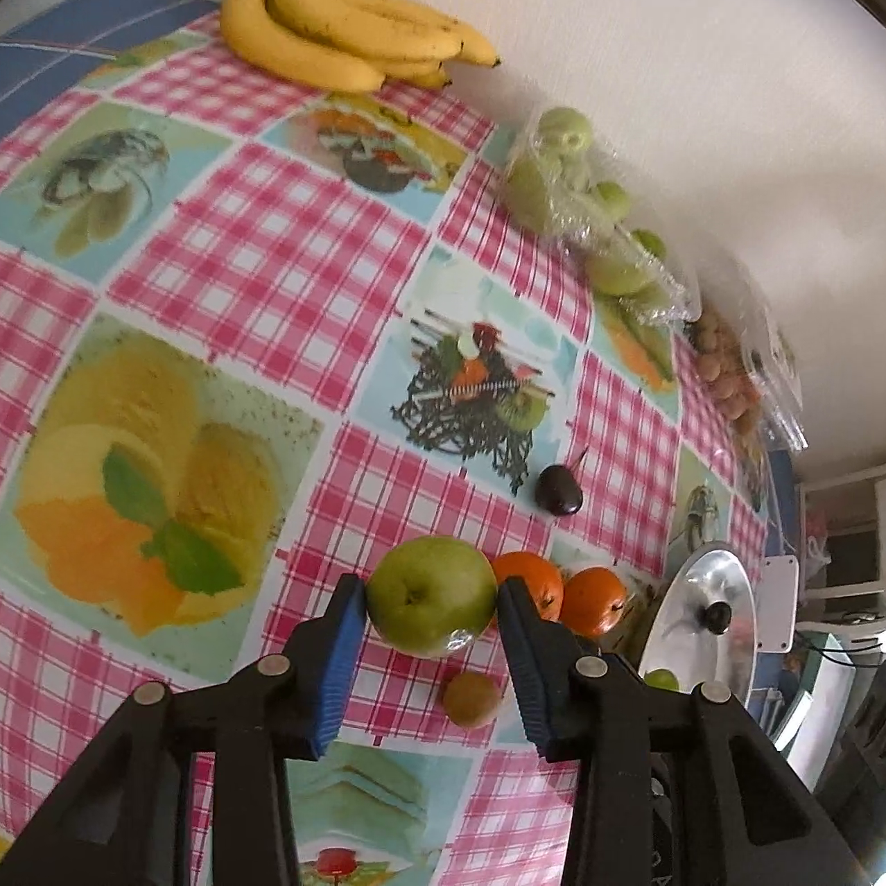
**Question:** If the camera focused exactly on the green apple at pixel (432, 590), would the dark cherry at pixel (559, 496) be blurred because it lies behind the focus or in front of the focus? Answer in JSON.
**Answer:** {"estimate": "behind the focus"}

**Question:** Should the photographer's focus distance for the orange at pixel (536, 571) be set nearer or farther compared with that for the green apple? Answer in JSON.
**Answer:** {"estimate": "farther"}

